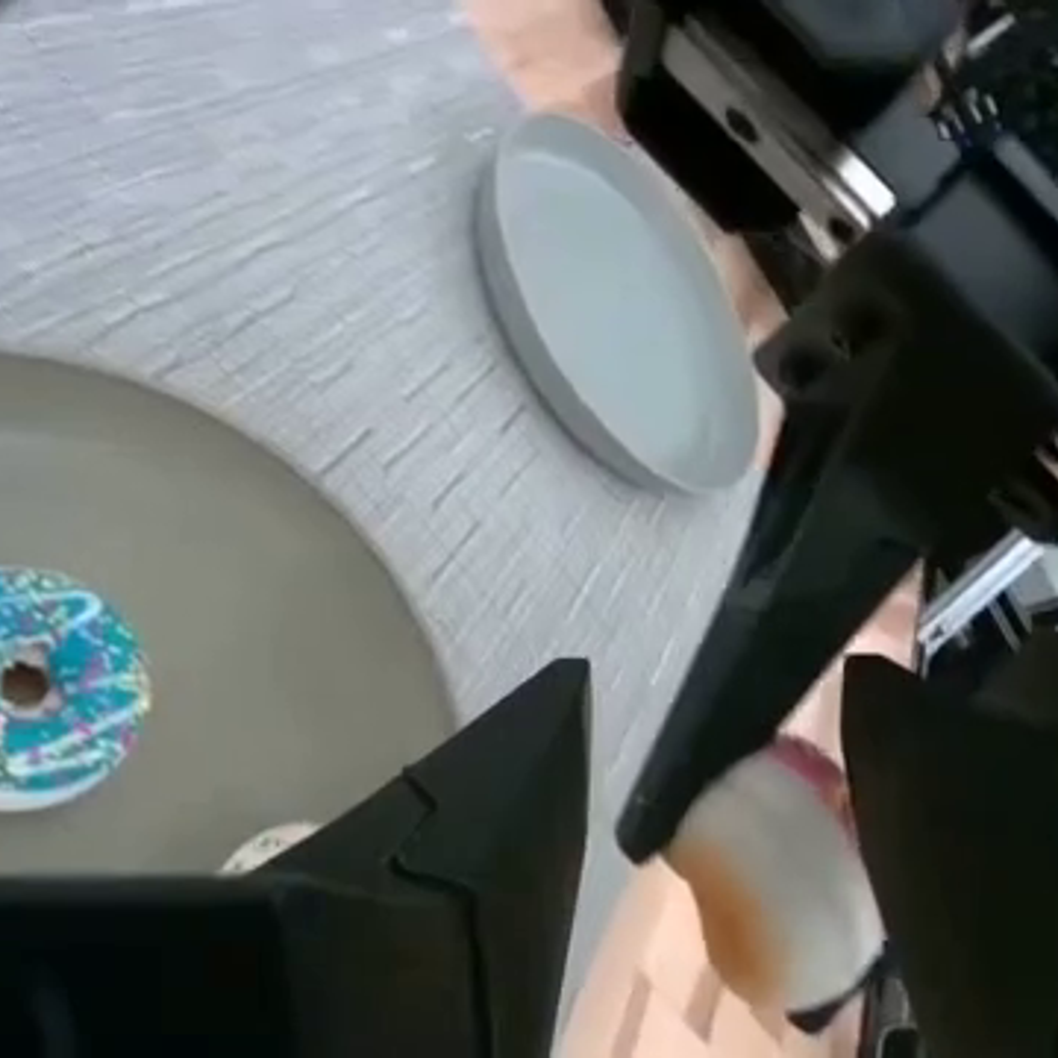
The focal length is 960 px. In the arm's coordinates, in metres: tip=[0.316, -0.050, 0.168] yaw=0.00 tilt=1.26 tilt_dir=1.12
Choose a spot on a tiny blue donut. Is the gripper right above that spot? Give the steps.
Tiny blue donut: at (7, 671)
Where the gripper would land: (12, 947)
Gap right in the image ≈ -0.028 m
Gap up in the image ≈ 0.043 m
Image right, in the arm's axes = (cos(yaw), sin(yaw)) = (cos(0.00), sin(0.00)) = (1.000, 0.000)
Image up, in the arm's axes = (-sin(yaw), cos(yaw)) = (0.000, 1.000)
Move = gap right × image right + gap up × image up = -0.028 × (1.000, 0.000) + 0.043 × (0.000, 1.000) = (-0.028, 0.043) m
Target = tip + move = (0.316, -0.050) + (-0.028, 0.043) = (0.288, -0.007) m
Length of the move = √((-0.028)² + 0.043²) = 0.051 m
Lined up (within 0.02 m)? 0.051 ≥ 0.02, so no
